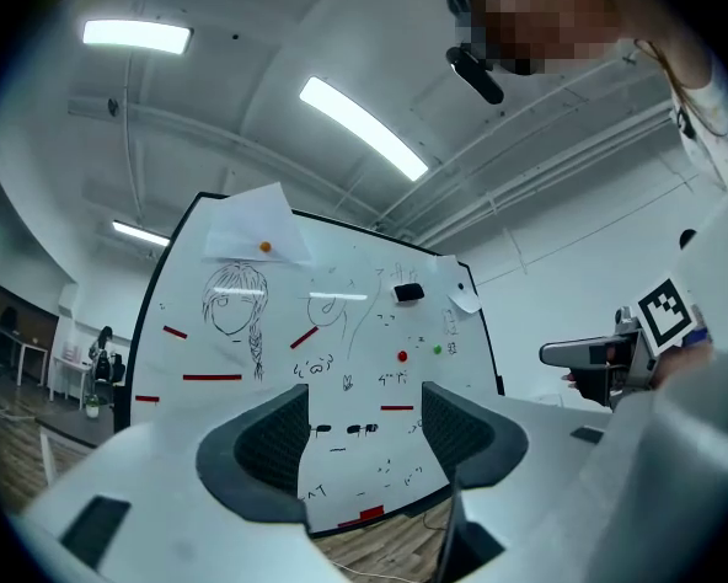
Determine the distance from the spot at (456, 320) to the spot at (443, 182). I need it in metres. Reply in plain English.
Taking depth into account, the spot at (456, 320) and the spot at (443, 182) are 2.41 m apart.
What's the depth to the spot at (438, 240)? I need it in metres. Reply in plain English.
The z-distance from the camera to the spot at (438, 240) is 2.46 m.
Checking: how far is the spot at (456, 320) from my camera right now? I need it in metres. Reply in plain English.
The spot at (456, 320) lies at roughly 0.69 m from the camera.
